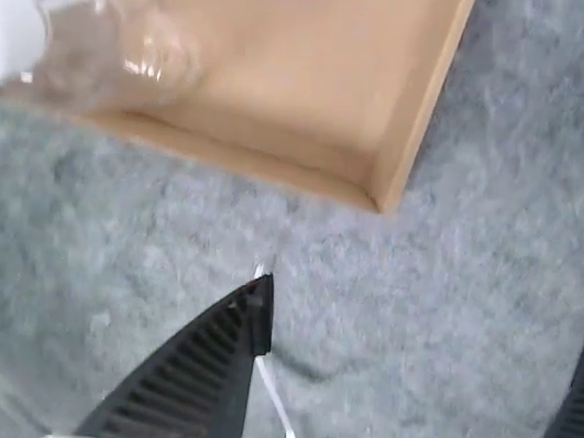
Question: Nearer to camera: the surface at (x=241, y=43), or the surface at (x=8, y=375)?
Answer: The surface at (x=241, y=43)

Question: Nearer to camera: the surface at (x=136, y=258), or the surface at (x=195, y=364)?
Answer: The surface at (x=195, y=364)

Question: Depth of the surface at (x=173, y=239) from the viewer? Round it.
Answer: 0.24 m

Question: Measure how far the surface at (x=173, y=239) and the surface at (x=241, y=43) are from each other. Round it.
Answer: 0.10 m

